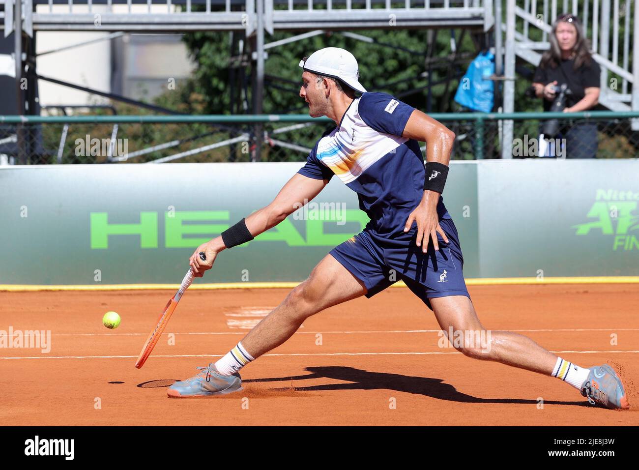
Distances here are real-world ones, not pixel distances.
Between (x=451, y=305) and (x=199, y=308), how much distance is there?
5375 mm

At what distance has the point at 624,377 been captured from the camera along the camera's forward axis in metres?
6.22

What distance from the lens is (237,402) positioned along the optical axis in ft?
18.2

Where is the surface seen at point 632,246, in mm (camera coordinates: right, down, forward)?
(3933, 145, 11352)

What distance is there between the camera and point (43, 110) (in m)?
30.0

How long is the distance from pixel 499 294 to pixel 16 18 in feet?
24.1

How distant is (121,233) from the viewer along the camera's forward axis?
11.0 meters

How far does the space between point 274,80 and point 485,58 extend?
4602 millimetres

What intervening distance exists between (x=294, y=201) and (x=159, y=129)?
27849mm

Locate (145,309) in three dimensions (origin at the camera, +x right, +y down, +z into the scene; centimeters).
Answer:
(-191, 82, 995)

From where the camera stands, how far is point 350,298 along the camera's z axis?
5.52 metres

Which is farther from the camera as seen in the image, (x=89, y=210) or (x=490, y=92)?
(x=490, y=92)

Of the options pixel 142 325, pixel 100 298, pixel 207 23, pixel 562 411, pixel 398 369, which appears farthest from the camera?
pixel 207 23

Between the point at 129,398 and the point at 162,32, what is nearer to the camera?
the point at 129,398

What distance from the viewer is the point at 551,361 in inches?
201

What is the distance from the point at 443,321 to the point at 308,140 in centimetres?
1803

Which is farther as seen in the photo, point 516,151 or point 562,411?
point 516,151

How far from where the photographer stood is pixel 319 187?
565 cm

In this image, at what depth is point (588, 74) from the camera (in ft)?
38.2

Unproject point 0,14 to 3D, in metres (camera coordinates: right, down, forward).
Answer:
(-4.36, -3.02, 12.37)

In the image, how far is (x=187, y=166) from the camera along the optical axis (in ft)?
36.3

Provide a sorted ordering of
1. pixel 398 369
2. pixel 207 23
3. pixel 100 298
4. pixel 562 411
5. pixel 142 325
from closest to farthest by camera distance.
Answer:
1. pixel 562 411
2. pixel 398 369
3. pixel 142 325
4. pixel 100 298
5. pixel 207 23

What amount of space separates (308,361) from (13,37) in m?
10.8
